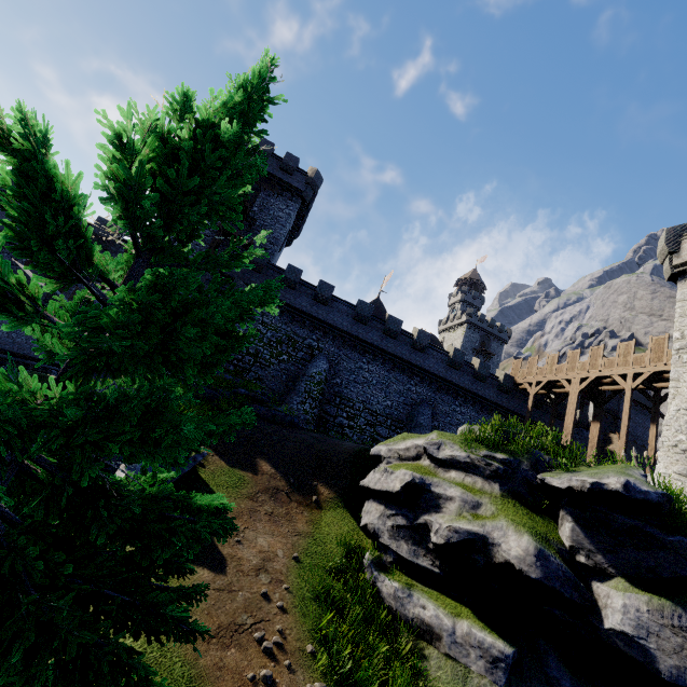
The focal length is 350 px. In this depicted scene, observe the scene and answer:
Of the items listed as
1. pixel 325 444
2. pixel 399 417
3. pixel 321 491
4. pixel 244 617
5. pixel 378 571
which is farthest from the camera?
pixel 399 417

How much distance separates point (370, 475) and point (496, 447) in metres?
4.78

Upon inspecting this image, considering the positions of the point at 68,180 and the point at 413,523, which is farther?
the point at 413,523

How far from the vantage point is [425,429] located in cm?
2938

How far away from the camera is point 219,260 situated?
4.92 meters

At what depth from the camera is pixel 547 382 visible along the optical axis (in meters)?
30.2

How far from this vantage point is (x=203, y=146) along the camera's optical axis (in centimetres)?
407

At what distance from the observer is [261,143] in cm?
3164

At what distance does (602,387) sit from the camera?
28.1 meters

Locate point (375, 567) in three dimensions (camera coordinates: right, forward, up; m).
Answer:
(1.09, 11.54, -7.51)

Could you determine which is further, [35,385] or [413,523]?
[413,523]

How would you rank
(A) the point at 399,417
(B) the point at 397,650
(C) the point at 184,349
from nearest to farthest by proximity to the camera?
(C) the point at 184,349, (B) the point at 397,650, (A) the point at 399,417

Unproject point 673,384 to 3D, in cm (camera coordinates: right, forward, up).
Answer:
(1767, 1843, -221)

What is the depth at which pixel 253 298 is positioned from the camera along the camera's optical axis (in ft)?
14.4

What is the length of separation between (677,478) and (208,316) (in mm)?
22188

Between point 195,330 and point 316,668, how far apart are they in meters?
9.14

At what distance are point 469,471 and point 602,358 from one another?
21.4 m

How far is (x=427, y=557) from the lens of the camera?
1084 cm

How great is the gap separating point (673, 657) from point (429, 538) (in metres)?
5.61

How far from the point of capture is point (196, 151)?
13.3ft

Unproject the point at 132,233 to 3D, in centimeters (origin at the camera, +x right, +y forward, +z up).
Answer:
(-257, 421, 134)

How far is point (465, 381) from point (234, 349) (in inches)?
1215

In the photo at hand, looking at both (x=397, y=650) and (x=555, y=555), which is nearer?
(x=555, y=555)
